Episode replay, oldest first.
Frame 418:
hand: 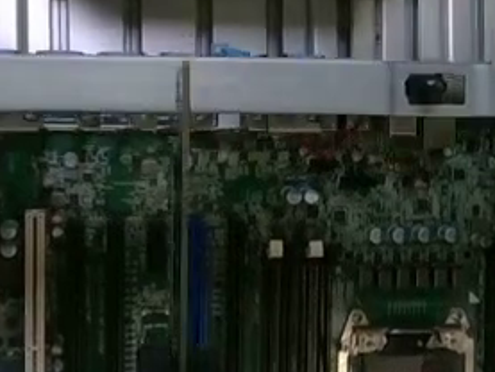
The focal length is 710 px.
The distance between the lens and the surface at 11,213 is 13.5 in.
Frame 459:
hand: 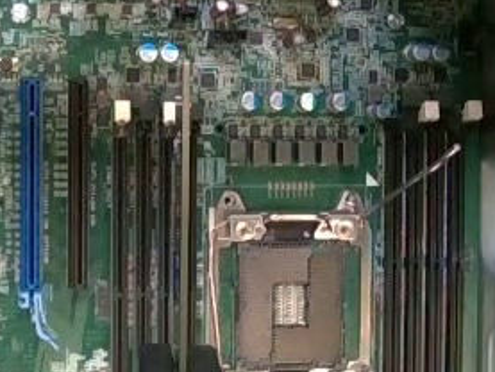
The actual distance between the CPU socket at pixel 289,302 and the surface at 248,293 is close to 0.7 in.
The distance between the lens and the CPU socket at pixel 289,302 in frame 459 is 13.0 in.
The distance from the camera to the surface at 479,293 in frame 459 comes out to 13.8 in.
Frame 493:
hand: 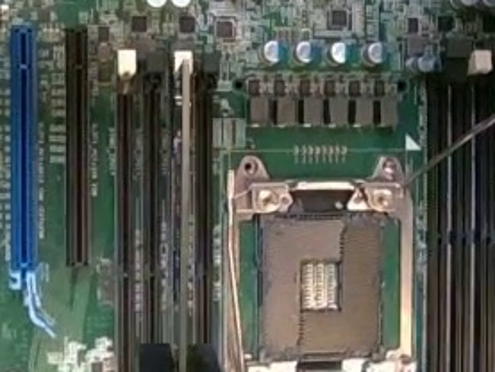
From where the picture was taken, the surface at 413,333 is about 11.9 in away.
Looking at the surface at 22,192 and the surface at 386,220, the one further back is the surface at 386,220.
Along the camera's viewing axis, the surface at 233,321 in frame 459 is 12.7 in out.
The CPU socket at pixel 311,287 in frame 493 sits 11.4 in from the camera.
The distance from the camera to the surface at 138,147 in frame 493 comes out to 10.6 in.
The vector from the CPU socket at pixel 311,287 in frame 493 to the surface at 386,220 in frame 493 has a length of 1.6 in.
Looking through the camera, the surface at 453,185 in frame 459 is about 13.5 in away.
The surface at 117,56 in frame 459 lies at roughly 12.0 in from the camera.
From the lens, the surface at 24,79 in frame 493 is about 9.8 in away.
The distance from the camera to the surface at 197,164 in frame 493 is 10.8 in.
